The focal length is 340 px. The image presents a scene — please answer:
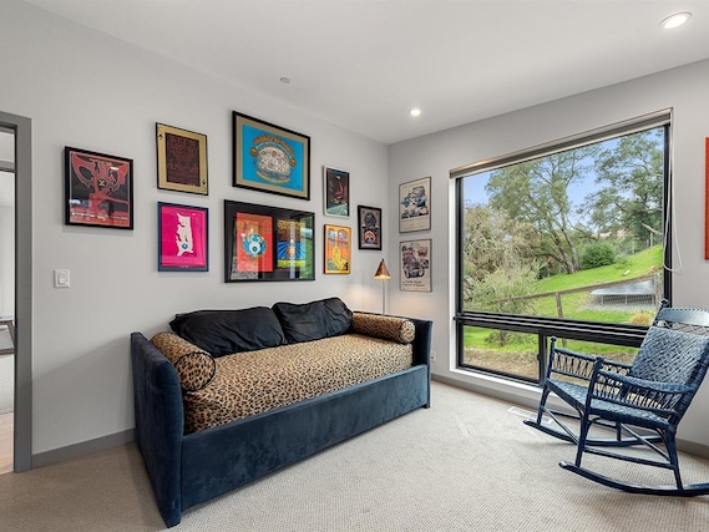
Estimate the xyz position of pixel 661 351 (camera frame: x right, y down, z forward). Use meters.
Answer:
(2.04, 0.57, 2.25)

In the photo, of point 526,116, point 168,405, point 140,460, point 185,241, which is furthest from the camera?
point 526,116

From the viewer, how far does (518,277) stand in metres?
3.41

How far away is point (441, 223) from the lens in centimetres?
377

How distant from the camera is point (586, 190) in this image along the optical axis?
2.99 m

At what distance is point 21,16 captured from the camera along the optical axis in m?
2.01

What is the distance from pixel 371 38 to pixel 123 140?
72.9 inches

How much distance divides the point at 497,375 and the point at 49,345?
370 cm

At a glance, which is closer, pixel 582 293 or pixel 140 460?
pixel 140 460

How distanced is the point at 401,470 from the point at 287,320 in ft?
4.94

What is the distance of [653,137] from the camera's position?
264 centimetres

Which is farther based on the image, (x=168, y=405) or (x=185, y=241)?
(x=185, y=241)

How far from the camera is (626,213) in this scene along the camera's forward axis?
2778 millimetres

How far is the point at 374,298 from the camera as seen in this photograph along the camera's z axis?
4.15m

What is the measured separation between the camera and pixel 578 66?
252cm

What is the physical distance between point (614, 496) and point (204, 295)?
2.99m

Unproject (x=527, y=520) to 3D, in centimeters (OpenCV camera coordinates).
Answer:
(86, 126, 167)

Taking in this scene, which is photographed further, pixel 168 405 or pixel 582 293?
pixel 582 293

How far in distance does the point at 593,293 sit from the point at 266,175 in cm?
311

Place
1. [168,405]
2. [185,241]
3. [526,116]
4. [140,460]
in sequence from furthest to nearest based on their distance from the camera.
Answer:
1. [526,116]
2. [185,241]
3. [140,460]
4. [168,405]

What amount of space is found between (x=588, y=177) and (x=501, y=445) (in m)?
2.37

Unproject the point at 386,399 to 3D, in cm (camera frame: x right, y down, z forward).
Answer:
(26, 106, 269)

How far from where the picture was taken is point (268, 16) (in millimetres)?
2059
